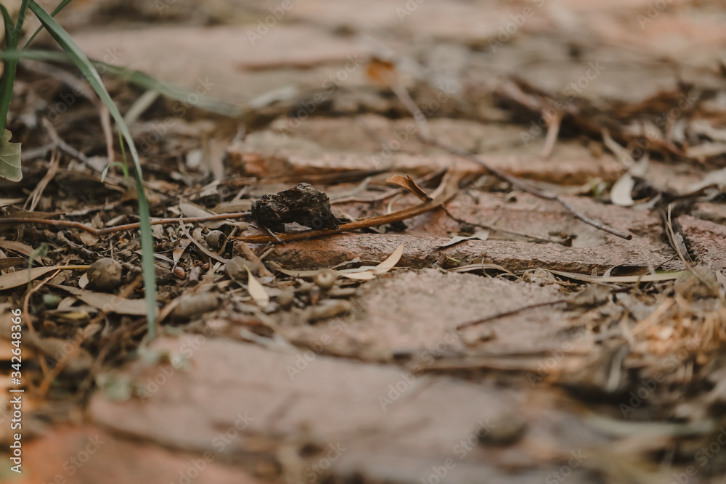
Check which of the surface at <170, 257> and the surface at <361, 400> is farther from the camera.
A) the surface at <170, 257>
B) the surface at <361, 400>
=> A) the surface at <170, 257>
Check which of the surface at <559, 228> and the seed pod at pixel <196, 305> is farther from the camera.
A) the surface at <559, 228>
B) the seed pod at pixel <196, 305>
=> A) the surface at <559, 228>
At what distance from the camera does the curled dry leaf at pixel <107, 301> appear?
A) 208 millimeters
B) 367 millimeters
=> A) 208 millimeters
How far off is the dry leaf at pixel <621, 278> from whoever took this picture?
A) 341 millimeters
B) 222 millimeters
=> B) 222 millimeters
